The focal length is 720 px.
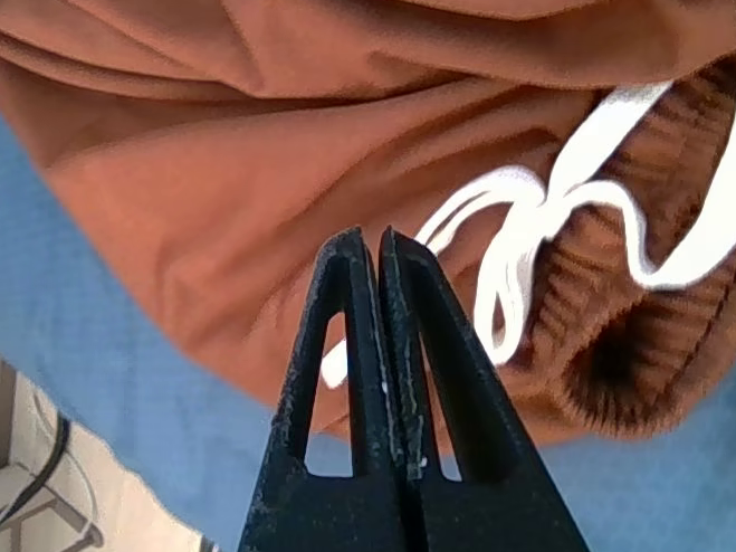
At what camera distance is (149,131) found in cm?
27.5

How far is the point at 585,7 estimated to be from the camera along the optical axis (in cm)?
19.1

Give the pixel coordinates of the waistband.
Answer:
(715,319)

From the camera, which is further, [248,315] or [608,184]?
[248,315]

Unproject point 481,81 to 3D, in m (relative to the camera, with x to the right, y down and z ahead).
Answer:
(0.033, -0.058, 0.213)

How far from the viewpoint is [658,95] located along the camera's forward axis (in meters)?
0.19

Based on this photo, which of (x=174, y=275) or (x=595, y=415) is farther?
(x=174, y=275)

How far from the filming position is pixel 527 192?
206mm

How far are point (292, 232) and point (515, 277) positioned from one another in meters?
0.08

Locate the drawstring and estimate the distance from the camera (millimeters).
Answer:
(604, 196), 195 millimeters

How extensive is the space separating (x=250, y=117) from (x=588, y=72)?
0.370 ft

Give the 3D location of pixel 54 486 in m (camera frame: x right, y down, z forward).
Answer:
(-0.755, 0.506, 1.684)

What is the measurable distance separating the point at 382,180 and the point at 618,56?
8.0 centimetres

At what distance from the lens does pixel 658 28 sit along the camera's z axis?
18.4 centimetres

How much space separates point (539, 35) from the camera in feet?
0.65

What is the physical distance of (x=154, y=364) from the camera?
36.8 cm

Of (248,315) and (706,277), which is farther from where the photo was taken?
(248,315)

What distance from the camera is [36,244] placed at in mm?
416

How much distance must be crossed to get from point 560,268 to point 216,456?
0.21 meters
